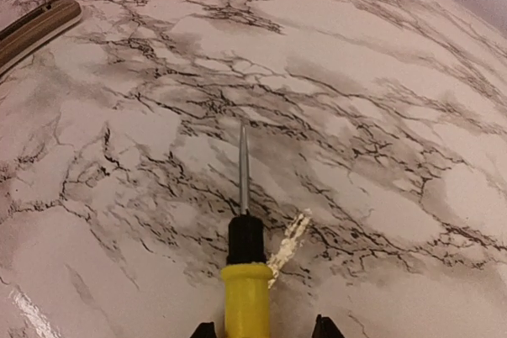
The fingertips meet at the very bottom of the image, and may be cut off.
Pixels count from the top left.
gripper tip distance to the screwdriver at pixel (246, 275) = 2.3 centimetres.
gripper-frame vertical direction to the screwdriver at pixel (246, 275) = Up.
